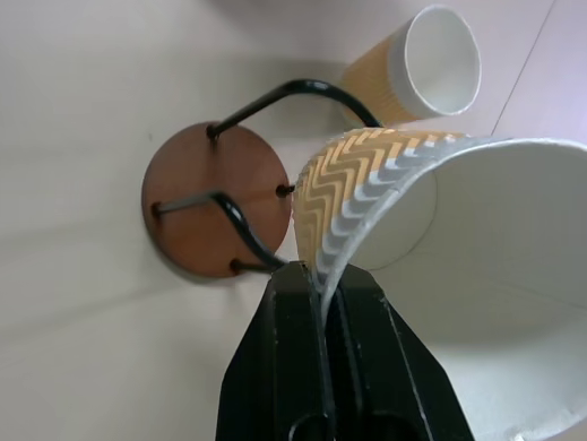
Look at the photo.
If I'm looking through this camera, how far away is the surface at (559, 69) in mm? Digits only.
Answer: 561
If I'm looking through this camera, how far away is the surface at (295, 302) in mm? Digits only.
Answer: 71
If I'm looking through this camera, how far away is the surface at (193, 232) in mm? Digits only.
Answer: 294
If I'm looking through this camera, how far away is the surface at (508, 370) in mm? Digits only.
Answer: 112
If I'm looking through this camera, how far away is the surface at (63, 22) in mm? Digits only.
Answer: 267
If I'm looking through this camera, how far away is the surface at (178, 293) in mm? Digits only.
Answer: 298
Distance from the surface at (559, 69) to the surface at (295, 302) in mm? Digits only.
Answer: 620
